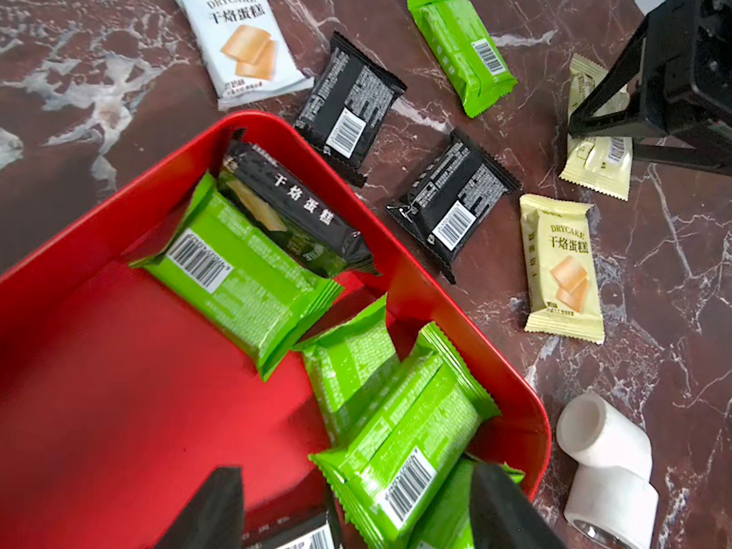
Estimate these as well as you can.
<question>Pushing the black packet seen at (354,93) over toward the green packet seen at (220,265): left or right, camera view?</question>
<answer>left</answer>
<question>Pushing the green packet seen at (220,265) rightward: does that bring it nearer the image centre?</question>
<answer>yes</answer>
<question>If y counts upward from the bottom of the image, does max(y of the black packet seen at (354,93), y of the green packet seen at (220,265)) equal the y of the black packet seen at (354,93)?</question>
<answer>yes</answer>
